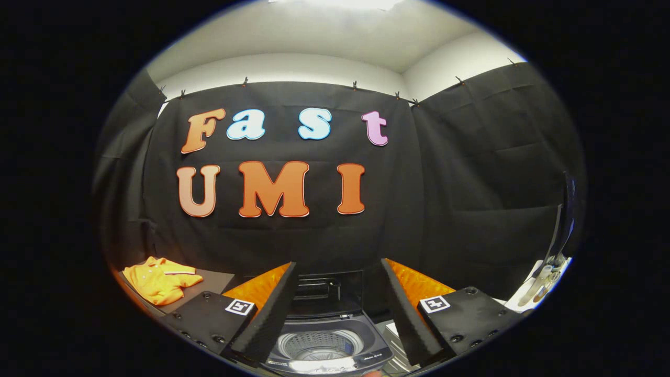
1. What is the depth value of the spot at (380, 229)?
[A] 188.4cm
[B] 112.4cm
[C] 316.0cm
B
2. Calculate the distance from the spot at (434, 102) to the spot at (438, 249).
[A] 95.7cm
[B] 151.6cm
B
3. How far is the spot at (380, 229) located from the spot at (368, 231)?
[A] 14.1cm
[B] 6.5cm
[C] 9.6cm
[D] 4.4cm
C
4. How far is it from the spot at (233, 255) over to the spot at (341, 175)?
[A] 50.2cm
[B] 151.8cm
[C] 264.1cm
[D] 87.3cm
D
